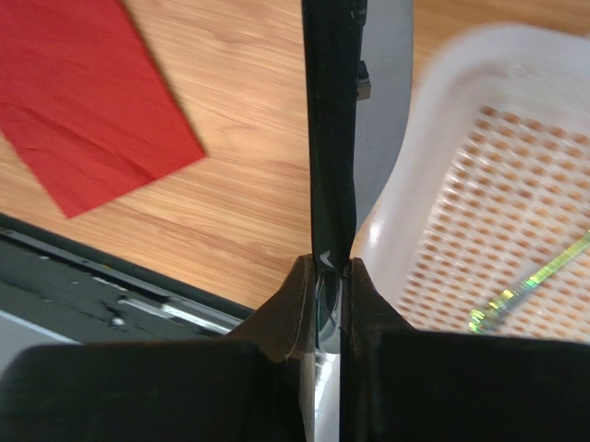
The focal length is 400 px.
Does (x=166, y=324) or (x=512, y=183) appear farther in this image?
(x=166, y=324)

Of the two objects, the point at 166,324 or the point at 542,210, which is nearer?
the point at 542,210

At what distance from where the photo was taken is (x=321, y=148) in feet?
0.321

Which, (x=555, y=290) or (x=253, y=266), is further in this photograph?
(x=253, y=266)

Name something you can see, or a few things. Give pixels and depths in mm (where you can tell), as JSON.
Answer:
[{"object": "white plastic basket", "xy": [437, 139]}, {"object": "shiny rainbow-tinted spoon", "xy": [585, 239], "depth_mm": 278}, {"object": "flat silver utensil", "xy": [386, 83]}]

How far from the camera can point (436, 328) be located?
35.1cm

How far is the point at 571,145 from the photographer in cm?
25.5

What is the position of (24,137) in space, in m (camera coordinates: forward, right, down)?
(0.415, -0.270, -0.083)

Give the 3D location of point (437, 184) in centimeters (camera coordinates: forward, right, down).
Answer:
(29.6, 11.0, -2.8)

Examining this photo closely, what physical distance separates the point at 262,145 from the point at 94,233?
0.761 ft

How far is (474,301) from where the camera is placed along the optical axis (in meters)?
0.328

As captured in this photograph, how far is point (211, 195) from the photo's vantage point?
1.228ft

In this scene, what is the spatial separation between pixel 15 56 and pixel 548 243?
48.5 cm

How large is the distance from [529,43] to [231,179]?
0.831ft

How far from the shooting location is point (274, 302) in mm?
99

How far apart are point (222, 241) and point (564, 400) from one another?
1.233ft

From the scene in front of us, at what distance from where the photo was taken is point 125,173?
39.2 centimetres

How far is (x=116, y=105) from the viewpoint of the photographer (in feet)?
1.191
